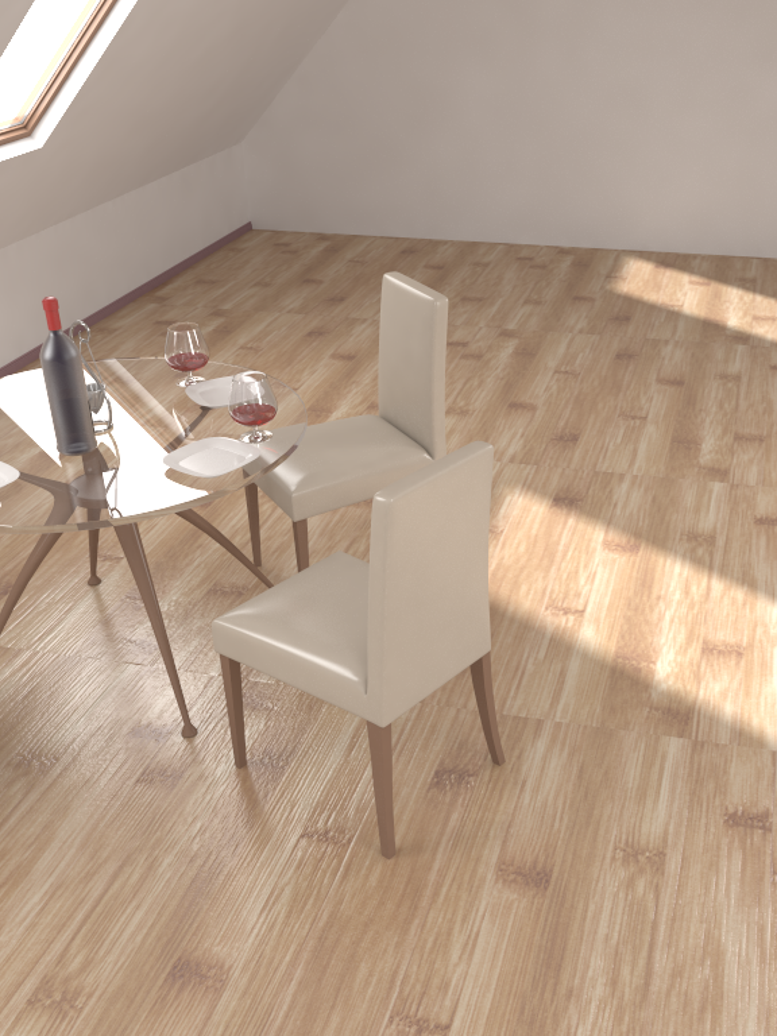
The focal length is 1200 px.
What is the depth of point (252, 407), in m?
3.30
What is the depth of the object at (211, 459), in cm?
324.9
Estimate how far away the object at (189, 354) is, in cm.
374.6
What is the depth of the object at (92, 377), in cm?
339.1
